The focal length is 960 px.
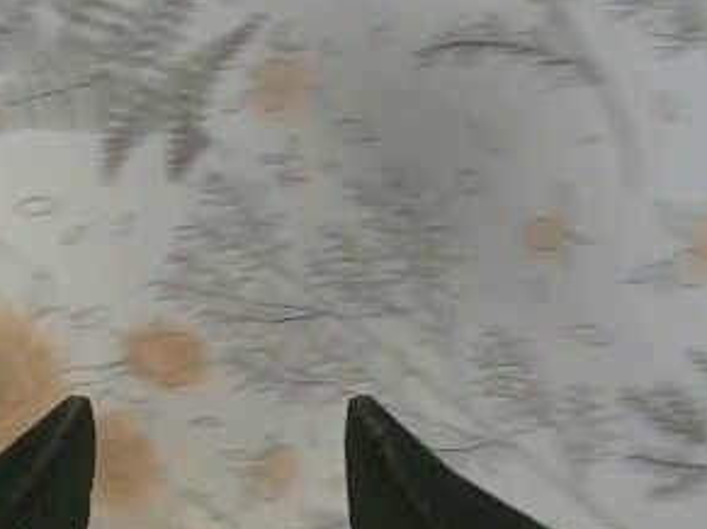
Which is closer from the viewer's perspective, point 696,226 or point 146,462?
point 696,226

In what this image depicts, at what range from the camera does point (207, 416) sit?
0.269 meters

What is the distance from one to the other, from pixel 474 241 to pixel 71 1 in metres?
0.122

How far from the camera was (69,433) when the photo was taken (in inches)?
4.90

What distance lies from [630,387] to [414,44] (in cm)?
10.5

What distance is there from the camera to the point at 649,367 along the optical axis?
25.7 centimetres

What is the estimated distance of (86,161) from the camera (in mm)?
253

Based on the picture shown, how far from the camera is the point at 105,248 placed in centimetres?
25.8

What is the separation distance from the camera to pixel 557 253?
0.826 ft

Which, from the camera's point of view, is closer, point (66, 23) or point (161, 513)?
point (66, 23)

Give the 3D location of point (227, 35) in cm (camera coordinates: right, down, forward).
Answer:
(-3.3, -5.8, 24.3)

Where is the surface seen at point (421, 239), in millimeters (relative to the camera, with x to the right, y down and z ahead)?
(17, -6, 253)

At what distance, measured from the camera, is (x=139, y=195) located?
0.834 ft

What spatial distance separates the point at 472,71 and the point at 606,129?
3.5 cm

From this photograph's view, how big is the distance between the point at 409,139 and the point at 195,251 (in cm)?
6.4

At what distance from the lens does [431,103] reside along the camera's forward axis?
245 mm

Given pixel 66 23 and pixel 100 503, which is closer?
pixel 66 23

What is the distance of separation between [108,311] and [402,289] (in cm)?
8.2

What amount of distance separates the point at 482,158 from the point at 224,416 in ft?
0.327

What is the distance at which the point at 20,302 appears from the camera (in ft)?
0.866

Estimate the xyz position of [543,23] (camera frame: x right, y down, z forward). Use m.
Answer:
(0.045, -0.058, 0.238)
